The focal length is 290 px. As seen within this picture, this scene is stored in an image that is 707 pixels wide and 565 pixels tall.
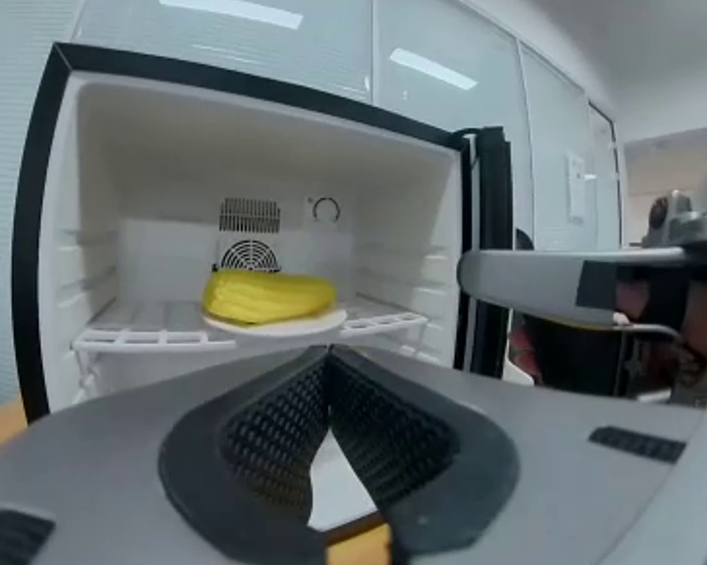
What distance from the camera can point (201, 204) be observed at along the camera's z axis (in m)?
0.342

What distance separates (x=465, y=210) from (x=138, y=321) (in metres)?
0.353

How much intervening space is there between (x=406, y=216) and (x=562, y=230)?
6.074 feet

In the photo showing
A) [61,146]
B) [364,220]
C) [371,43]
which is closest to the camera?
[61,146]

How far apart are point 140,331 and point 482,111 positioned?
154.9cm

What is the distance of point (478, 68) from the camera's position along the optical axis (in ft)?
3.855

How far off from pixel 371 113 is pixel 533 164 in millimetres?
1665

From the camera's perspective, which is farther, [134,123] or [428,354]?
[428,354]

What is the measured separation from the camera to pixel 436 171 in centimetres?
31.2

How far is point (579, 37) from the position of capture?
1.726m

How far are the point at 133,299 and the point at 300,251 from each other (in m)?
0.237

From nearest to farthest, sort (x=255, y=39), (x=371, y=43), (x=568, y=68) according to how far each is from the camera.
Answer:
(x=255, y=39) → (x=371, y=43) → (x=568, y=68)

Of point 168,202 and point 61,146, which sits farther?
point 168,202

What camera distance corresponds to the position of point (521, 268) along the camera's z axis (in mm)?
116

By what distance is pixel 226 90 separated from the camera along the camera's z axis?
0.535 ft

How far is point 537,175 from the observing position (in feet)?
4.846

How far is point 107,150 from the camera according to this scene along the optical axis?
0.192 metres

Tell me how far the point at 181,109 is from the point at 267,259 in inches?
9.74

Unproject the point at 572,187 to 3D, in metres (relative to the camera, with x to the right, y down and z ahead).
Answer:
(1.523, -0.570, 1.712)

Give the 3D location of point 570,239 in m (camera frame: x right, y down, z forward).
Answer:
(1.466, -0.216, 1.757)

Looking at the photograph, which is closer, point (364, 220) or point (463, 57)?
point (364, 220)

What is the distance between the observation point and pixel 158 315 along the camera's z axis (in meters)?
0.279

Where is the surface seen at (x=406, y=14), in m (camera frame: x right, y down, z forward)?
(0.267, -1.153, 0.937)
